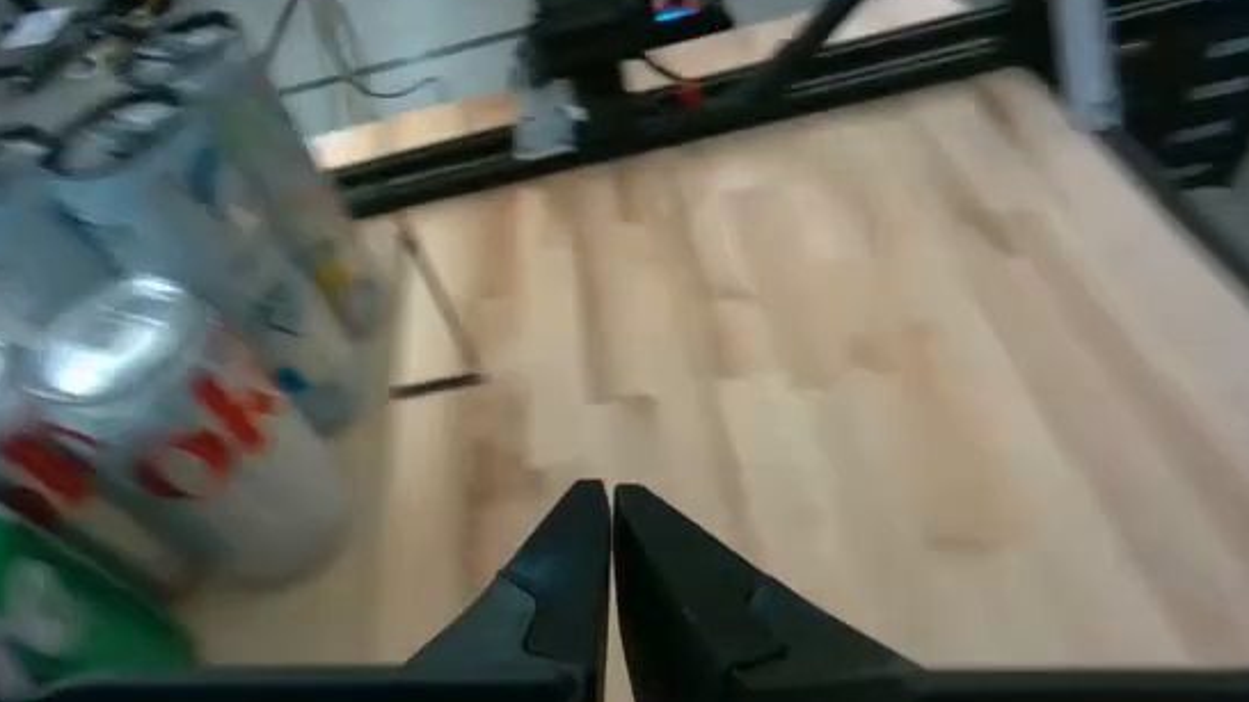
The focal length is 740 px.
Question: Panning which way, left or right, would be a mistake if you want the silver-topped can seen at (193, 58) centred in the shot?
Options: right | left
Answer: right

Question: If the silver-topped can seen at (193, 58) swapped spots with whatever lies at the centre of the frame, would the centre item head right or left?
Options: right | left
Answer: left

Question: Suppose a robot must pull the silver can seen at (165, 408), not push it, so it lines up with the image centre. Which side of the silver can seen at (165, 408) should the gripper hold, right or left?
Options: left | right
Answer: right

